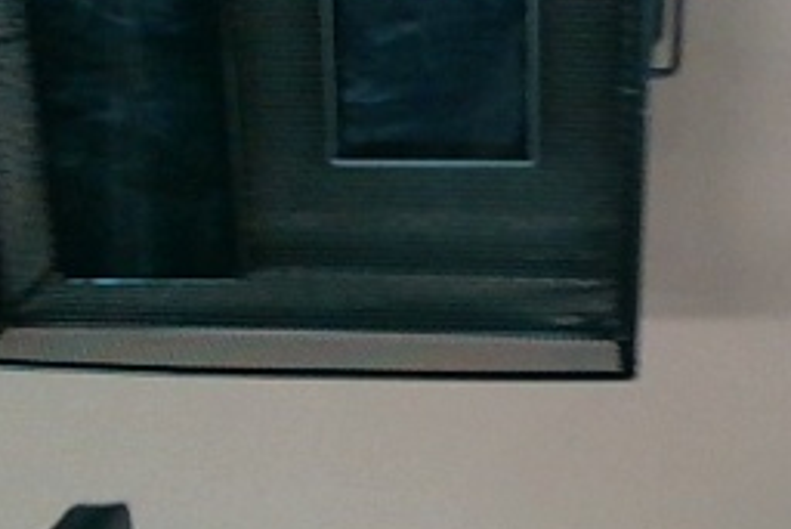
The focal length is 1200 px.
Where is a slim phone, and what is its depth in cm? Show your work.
Position in the image: (427, 10)
Edge pixels: (325, 47), (536, 47)
Span in pixels = 536 - 325 = 211 px
True span ≈ 7.2 cm
Depth = focal length * true span / span in pixels = 1200 * 7.2 / 211 = 40.9 cm
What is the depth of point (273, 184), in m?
0.437
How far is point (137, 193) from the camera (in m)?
0.425
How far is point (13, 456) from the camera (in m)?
0.604
